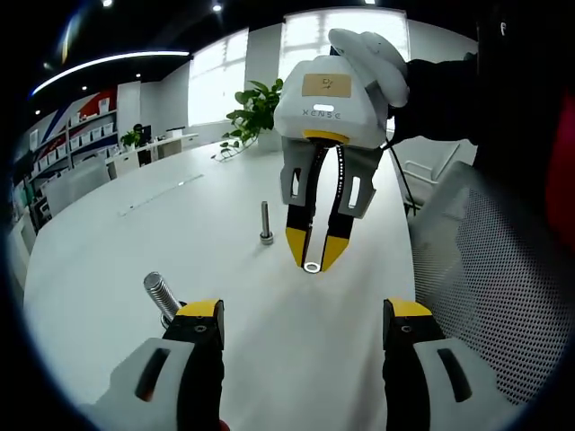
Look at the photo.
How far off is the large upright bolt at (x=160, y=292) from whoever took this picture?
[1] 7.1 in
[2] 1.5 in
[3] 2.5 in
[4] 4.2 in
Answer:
4
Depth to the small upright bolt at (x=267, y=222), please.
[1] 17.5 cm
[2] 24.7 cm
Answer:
2
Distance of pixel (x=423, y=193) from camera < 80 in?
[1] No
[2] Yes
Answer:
2
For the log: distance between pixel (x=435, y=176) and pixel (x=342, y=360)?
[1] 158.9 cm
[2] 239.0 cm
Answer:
1
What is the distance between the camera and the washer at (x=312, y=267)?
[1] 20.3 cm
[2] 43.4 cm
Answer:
1
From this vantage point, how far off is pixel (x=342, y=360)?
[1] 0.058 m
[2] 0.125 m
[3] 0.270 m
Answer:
2
